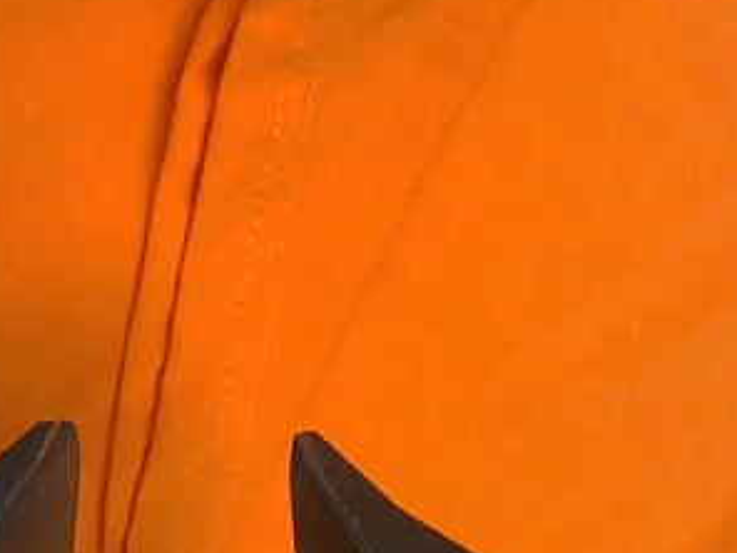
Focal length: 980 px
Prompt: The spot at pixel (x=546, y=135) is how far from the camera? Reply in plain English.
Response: The spot at pixel (x=546, y=135) lies at roughly 21.3 cm from the camera.

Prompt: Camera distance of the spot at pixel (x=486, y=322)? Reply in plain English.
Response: The distance between the camera and the spot at pixel (x=486, y=322) comes out to 22.0 cm.

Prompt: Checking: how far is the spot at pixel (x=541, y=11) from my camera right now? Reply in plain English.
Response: Along the camera's viewing axis, the spot at pixel (x=541, y=11) is 20.4 cm out.

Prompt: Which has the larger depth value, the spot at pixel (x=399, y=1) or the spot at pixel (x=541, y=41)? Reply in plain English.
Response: Of the spot at pixel (x=399, y=1) and the spot at pixel (x=541, y=41), the more remote from the camera is the spot at pixel (x=541, y=41).

